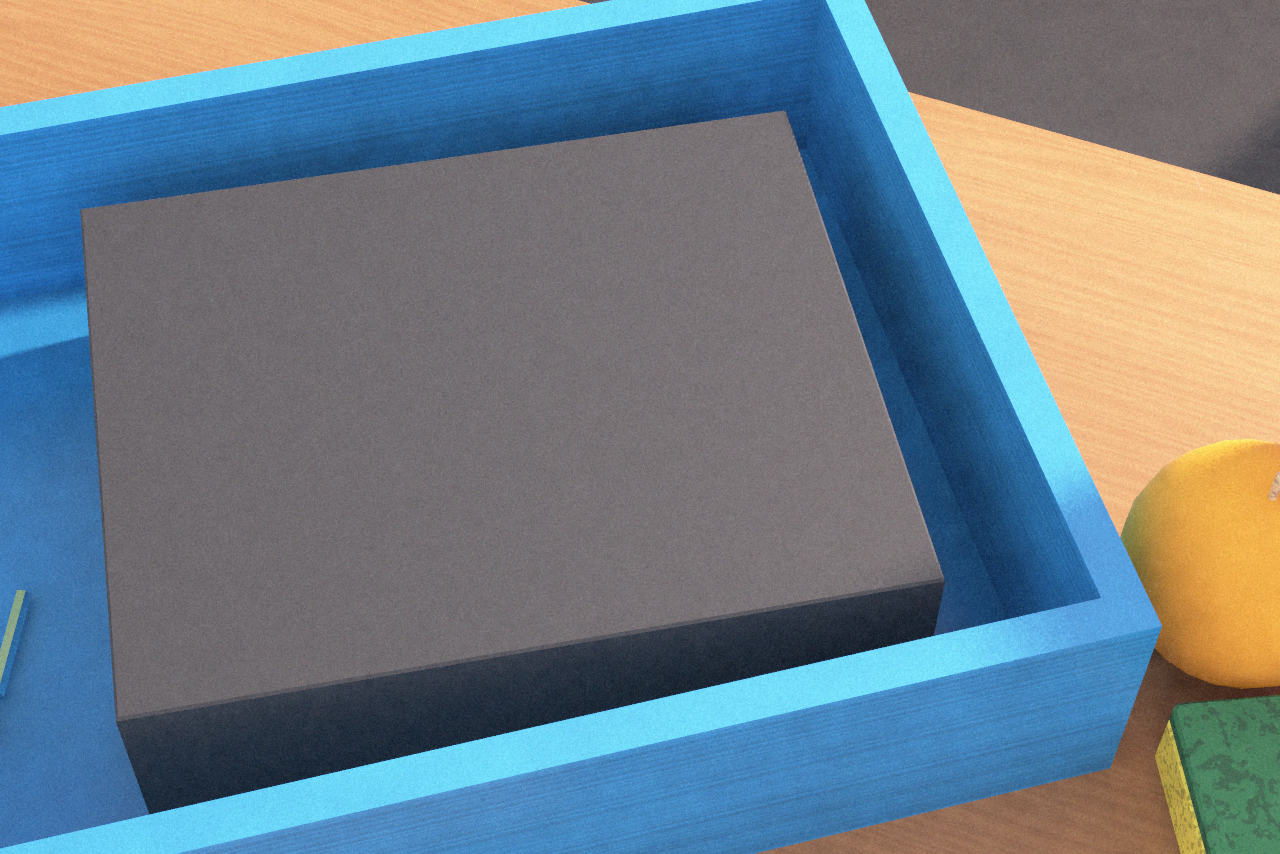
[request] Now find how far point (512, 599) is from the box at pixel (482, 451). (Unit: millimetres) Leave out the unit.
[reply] 49
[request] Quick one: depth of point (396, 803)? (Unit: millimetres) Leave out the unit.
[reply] 535
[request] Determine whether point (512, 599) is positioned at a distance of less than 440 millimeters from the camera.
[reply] No.
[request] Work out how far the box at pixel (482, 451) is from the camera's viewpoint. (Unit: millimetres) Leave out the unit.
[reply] 616
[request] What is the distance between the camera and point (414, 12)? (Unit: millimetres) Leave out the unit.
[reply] 810
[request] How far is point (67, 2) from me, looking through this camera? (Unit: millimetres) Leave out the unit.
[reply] 812
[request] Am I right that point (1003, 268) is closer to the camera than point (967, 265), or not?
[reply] No.
